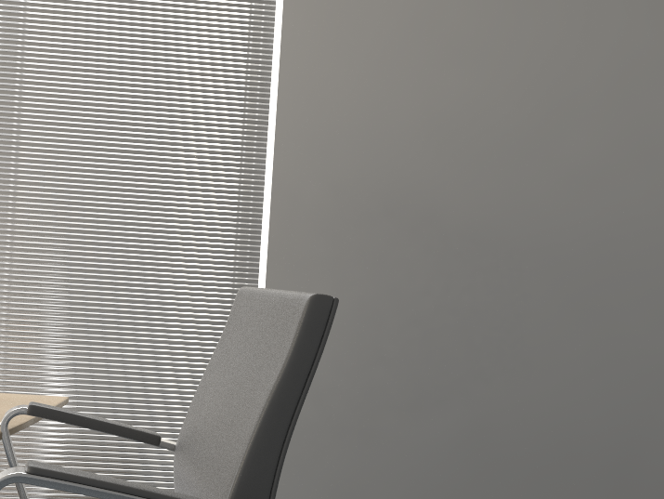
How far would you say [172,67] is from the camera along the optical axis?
2.99 metres

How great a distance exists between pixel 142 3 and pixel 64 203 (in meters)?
0.78

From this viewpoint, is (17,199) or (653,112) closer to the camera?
(17,199)

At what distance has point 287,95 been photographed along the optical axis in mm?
2968

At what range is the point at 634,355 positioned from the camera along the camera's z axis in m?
3.08

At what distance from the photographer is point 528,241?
305cm

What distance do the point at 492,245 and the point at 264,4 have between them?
3.98 feet

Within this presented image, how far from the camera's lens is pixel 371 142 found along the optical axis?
3.00 metres

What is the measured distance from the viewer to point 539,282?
3.05 meters

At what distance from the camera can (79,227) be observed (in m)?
2.93

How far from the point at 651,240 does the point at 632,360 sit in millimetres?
447

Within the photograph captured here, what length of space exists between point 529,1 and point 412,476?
1779 millimetres

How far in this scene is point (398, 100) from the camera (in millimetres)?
3014

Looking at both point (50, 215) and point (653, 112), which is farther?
point (653, 112)

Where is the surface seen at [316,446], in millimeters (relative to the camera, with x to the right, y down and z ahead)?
(-57, 708, 2935)

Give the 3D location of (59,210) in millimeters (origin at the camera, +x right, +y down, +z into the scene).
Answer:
(-980, -141, 2935)

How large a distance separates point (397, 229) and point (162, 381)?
3.32ft

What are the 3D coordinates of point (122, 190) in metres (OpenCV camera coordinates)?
(-0.76, -0.21, 2.96)

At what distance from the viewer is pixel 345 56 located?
300 centimetres

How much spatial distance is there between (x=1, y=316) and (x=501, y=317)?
181 centimetres
